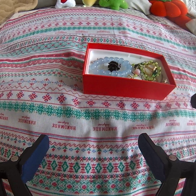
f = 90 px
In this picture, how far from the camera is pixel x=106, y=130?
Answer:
About 18.2 cm.
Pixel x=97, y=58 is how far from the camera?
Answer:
I'd say 21.6 cm.
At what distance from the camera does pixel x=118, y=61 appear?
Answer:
It's roughly 21.1 cm from the lens.
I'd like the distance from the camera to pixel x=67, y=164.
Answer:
Somewhere near 14.2 cm.
